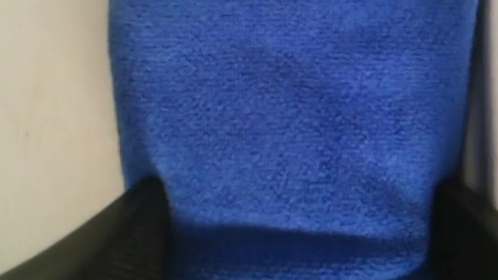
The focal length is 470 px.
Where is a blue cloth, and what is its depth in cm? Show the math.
Location: (291, 58)
Edges: (117, 114), (464, 114)
Apparent size = 464 - 117 = 347 px
Actual size: about 7.8 cm
Depth = focal length * actual size / apparent size = 470 * 7.8 / 347 = 10.6 cm
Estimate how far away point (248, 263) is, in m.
0.107
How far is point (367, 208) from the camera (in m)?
0.106
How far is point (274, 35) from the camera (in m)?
0.100
